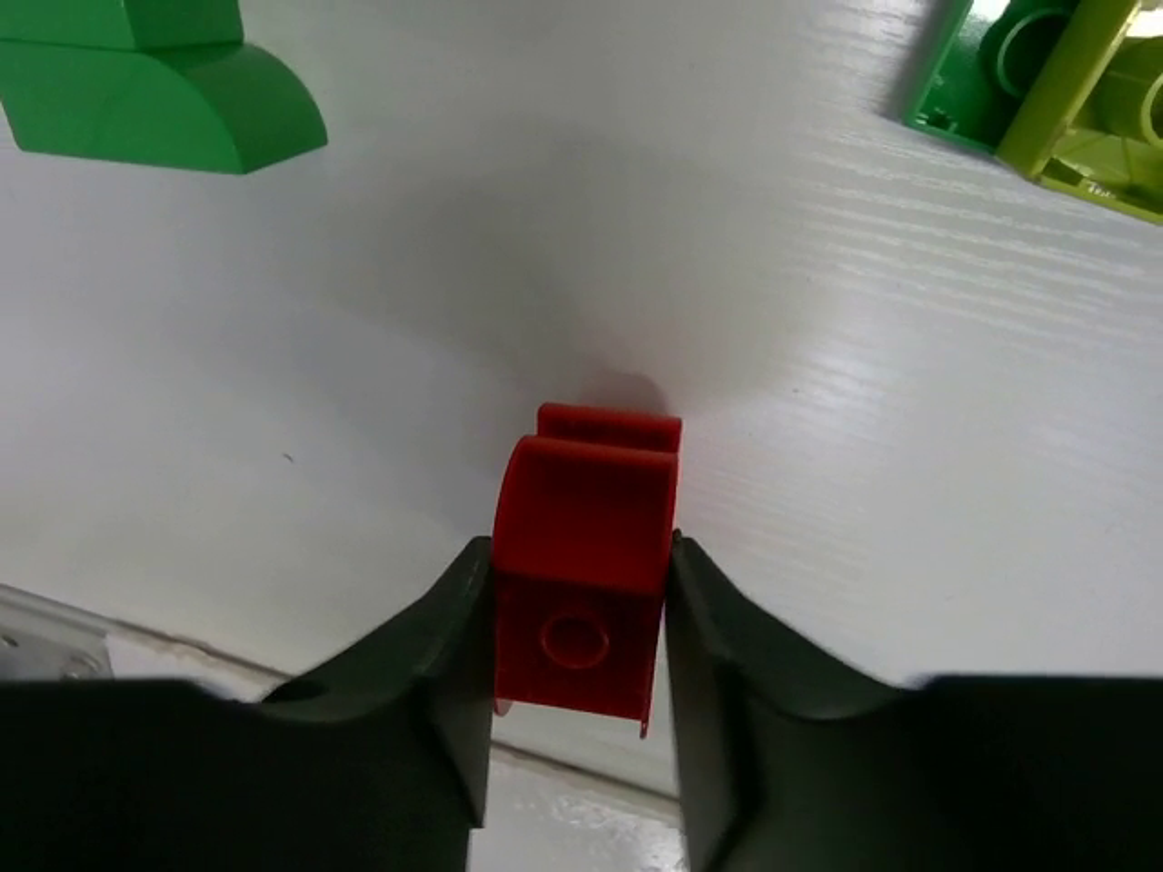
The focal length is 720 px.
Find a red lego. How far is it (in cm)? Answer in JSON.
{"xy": [584, 527], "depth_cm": 13.1}
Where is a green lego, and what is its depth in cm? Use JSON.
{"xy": [991, 55], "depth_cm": 11.5}
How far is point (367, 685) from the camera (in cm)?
7.3
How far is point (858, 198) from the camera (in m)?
0.14
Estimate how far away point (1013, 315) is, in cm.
14.7
